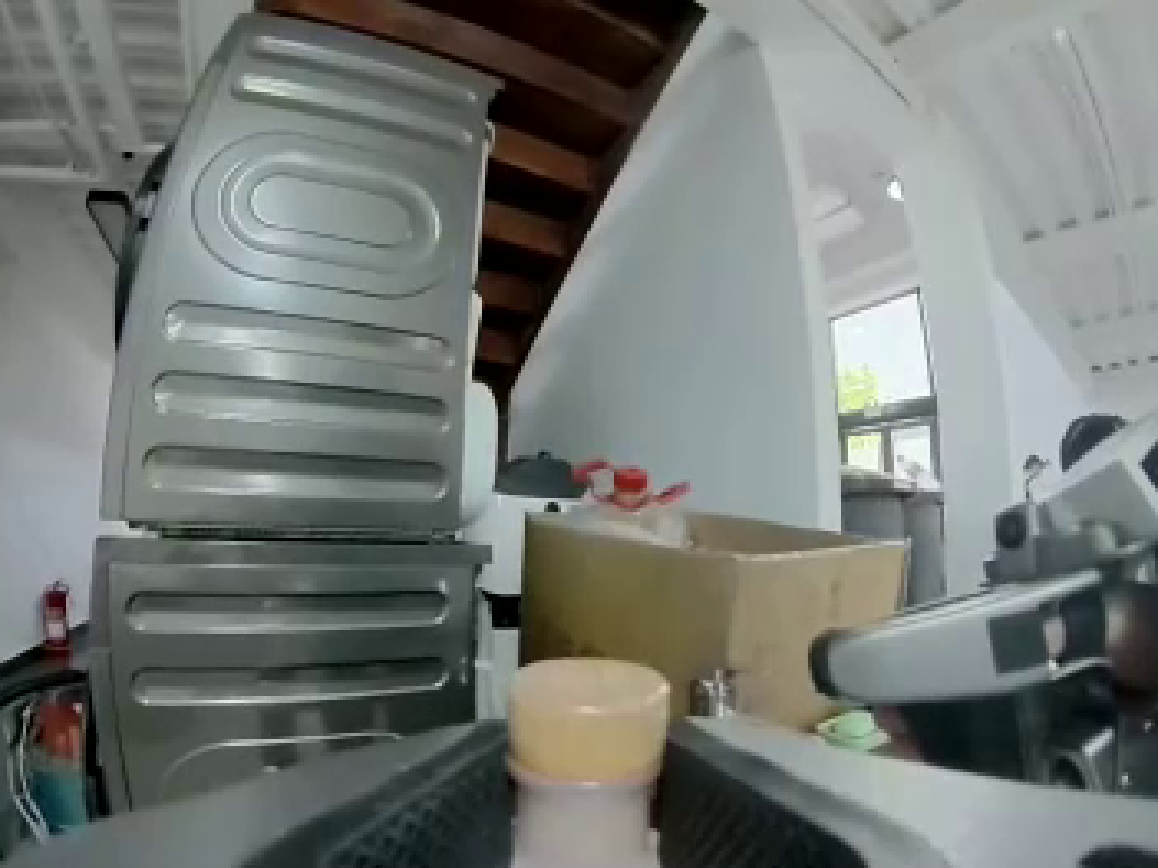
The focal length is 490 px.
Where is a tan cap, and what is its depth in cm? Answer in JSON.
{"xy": [588, 717], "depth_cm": 8.8}
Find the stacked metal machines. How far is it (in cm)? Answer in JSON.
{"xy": [295, 473], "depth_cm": 58.8}
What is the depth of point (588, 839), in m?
0.09
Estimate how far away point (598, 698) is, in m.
0.09
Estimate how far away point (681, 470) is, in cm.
150.6
